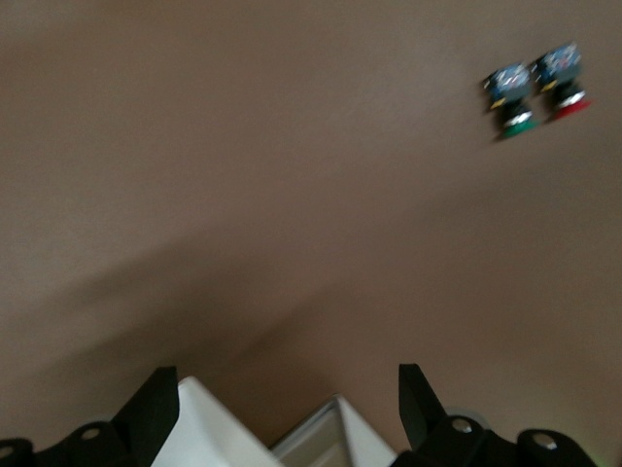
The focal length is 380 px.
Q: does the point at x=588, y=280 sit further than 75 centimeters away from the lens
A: No.
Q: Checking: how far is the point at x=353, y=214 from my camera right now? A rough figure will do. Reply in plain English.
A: Around 48 centimeters.
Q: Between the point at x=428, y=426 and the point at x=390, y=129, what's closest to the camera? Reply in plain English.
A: The nearer one is the point at x=428, y=426.
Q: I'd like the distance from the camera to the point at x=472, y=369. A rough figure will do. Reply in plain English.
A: Approximately 52 centimeters.
